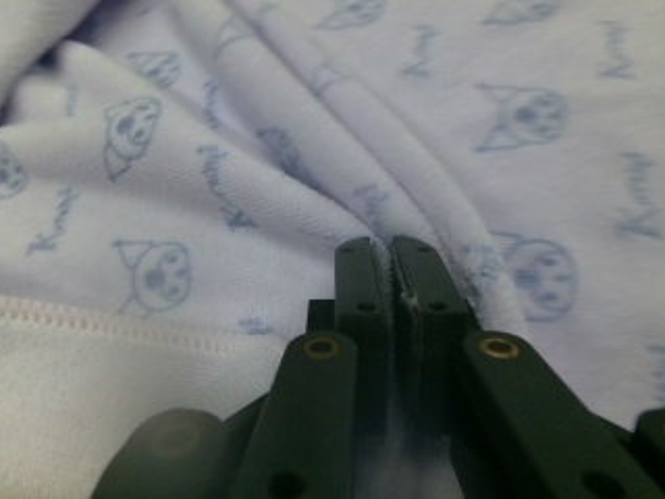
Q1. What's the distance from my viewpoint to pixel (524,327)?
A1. around 3.7 inches

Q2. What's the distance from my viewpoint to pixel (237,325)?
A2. around 4.4 inches

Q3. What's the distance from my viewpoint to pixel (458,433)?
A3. around 2.9 inches

